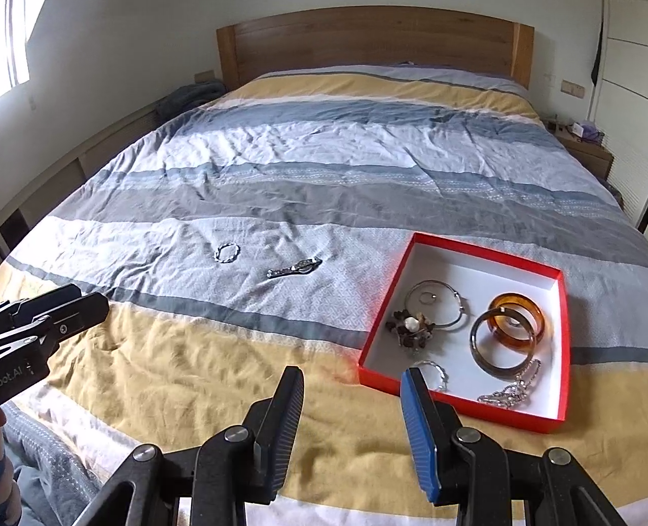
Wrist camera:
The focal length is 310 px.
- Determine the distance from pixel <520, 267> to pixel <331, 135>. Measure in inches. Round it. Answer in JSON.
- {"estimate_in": 26}
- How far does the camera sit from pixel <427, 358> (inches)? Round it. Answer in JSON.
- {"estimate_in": 12}
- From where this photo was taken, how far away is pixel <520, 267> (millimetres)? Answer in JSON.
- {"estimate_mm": 340}
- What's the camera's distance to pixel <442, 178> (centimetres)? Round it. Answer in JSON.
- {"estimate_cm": 59}
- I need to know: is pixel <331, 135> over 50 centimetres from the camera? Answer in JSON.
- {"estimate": true}
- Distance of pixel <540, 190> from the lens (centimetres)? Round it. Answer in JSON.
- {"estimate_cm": 55}
